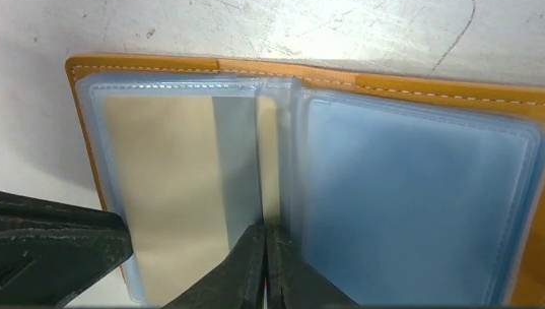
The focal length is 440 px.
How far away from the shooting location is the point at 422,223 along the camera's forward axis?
0.116m

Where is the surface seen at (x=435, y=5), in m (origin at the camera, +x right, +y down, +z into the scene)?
(0.039, -0.035, 0.107)

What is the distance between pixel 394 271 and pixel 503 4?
0.074 meters

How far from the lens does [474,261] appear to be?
0.372ft

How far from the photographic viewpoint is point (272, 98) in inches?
5.00

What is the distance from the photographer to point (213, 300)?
0.263 ft

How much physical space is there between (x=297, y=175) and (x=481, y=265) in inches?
2.16

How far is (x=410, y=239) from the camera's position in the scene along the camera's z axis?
11.9cm

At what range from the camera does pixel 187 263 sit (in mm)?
162

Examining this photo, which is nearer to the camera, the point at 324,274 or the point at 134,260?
the point at 324,274

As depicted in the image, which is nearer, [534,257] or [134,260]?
[534,257]

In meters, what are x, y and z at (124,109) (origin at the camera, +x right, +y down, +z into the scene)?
(-0.046, -0.014, 0.138)

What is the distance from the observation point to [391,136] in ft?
0.368

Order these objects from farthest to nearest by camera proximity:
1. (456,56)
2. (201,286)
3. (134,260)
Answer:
(134,260) → (456,56) → (201,286)

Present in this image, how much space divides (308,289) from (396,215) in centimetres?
4.3

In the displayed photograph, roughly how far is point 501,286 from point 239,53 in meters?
0.097

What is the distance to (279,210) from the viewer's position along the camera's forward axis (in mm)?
140

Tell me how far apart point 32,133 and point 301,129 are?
4.90 inches

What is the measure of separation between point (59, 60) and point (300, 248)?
0.110 metres

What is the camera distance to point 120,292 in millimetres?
205

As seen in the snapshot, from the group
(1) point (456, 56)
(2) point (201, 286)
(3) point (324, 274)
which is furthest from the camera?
(3) point (324, 274)

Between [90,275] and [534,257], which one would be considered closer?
[534,257]

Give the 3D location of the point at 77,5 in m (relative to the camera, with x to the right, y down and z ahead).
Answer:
(-0.065, -0.049, 0.149)
